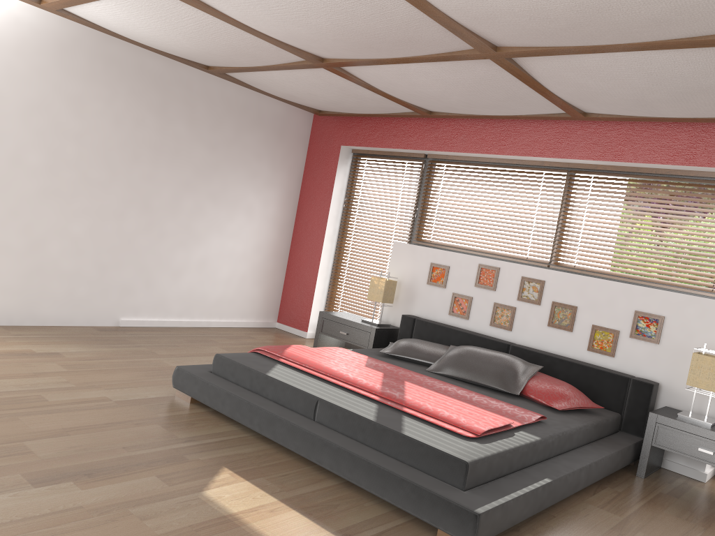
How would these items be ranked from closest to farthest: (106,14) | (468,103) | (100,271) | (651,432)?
(651,432)
(106,14)
(468,103)
(100,271)

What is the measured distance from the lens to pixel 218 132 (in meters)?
6.00

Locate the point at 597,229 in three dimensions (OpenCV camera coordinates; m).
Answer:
(1.93, -0.31, 4.97)

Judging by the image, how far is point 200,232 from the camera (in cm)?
604

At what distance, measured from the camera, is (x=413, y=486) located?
2670mm

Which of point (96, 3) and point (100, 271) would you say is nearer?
point (96, 3)

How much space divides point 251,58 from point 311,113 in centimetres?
227

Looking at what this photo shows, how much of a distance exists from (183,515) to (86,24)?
3.76 m

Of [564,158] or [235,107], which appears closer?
[564,158]

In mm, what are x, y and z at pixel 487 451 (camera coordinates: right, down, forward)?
(608, 856, 2891)

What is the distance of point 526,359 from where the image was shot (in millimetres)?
4769

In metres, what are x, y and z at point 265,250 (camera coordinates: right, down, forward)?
(-1.00, -0.19, 6.71)

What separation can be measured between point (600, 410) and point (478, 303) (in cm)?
137

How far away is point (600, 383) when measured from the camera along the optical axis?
4397 mm

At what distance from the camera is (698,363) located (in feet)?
12.8

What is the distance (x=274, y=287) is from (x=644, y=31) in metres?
4.81

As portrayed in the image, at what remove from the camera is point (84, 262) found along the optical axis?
5.23 metres

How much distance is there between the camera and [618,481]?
12.4ft

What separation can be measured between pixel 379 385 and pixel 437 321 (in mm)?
2060

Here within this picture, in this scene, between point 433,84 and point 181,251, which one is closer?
point 433,84

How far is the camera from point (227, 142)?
610 centimetres

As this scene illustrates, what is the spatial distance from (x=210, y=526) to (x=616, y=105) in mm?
3491

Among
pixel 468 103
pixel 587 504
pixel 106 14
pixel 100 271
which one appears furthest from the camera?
pixel 100 271
